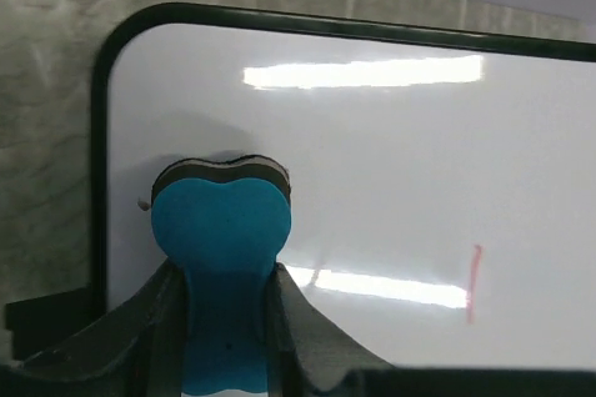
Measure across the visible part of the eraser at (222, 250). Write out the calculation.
Actual size: about 6.2 cm
Edge pixels: (218, 163), (229, 388)
Size in the image = sqrt((229 - 218)^2 + (388 - 163)^2) = 225 px
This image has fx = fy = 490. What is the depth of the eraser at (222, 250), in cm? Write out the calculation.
Depth = focal length * actual size / size in the image = 490 * 6.2 / 225 = 13.5 cm
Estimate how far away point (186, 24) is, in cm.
12.4
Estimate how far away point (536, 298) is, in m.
0.154
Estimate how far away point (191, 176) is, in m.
0.124
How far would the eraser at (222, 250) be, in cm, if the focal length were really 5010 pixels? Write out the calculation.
Depth = focal length * actual size / size in the image = 5010 * 6.2 / 225 = 138.1 cm
